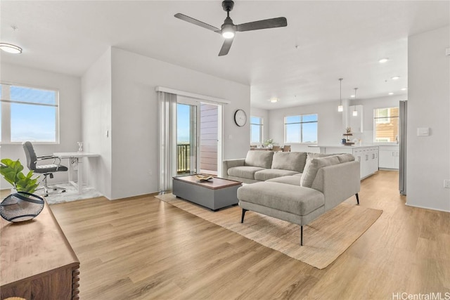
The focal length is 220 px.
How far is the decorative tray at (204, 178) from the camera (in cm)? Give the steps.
Edge pixels: (196, 176), (213, 177)
Physical span ≈ 30.7 cm
Span in the image = √((213 − 196)² + (177 − 176)²) = 17 px
Distance = focal length × physical span / span in the image = 220 × 30.7 / 17 = 397.3 cm
